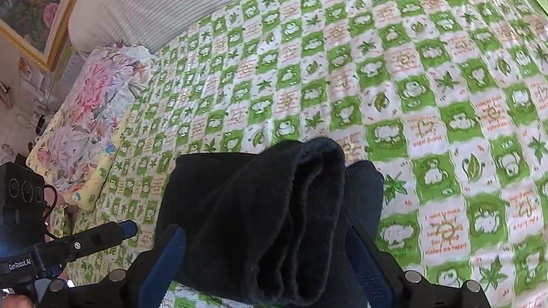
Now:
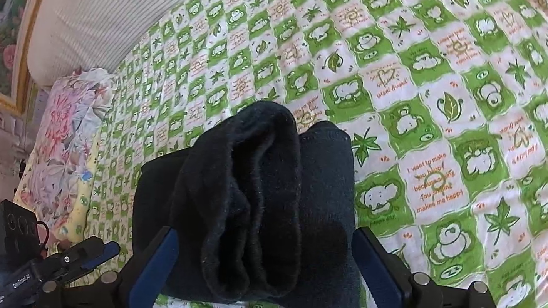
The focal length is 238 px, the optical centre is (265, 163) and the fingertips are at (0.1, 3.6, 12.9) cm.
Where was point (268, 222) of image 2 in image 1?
[306, 241]
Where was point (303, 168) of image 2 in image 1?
[343, 201]
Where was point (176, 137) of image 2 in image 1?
[213, 135]
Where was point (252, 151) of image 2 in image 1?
[303, 179]
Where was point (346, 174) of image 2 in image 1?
[376, 212]
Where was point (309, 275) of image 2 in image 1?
[330, 291]
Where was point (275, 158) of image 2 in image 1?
[321, 188]
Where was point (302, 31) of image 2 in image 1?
[354, 62]
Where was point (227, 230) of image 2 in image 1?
[273, 244]
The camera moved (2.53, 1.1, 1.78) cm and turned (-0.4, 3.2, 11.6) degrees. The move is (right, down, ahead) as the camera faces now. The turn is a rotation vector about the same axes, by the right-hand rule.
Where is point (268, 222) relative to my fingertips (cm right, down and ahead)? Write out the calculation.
Match in image 1: (306, 241)
Lens distortion: small
With the camera's turn undone = (306, 241) rotated by (0.4, -3.2, -11.6) degrees = (307, 230)
Shift in x = 307 - 268 = 39 px
Pixels from centre = 307 - 265 = 42 px
Depth = (focal length * move right - pixels from centre * move ahead) / shift = (238 * 2.53 - 42 * 1.78) / 39 = (602.14 - 74.76) / 39 = 527.38 / 39 = 13.5 cm
Right of the camera = (x - centre x) * depth / focal length = (268 - 265) * 13.5 / 238 = 0.2 cm
Down from the camera = (y - centre y) * depth / focal length = (222 - 163) * 13.5 / 238 = 3.3 cm
From the fingertips = (right, down, depth) - fingertips = (0.2, 3.3, 13.5) - (0.1, 3.6, 12.9) = (0.1, -0.3, 0.6) cm
Between the fingers? maybe
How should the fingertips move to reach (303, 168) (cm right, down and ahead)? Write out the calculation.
Match in image 1: (343, 201)
Lens distortion: too large to triangulate
Depth ≈ 13.6 cm
Right of the camera = (x - centre x) * depth / focal length = (303 - 265) * 13.6 / 238 = 2.2 cm
Down from the camera = (y - centre y) * depth / focal length = (168 - 163) * 13.6 / 238 = 0.3 cm
From the fingertips = (right, down, depth) - fingertips = (2.2, 0.3, 13.6) - (0.1, 3.6, 12.9) = (2.1, -3.3, 0.7) cm
Between the fingers? no
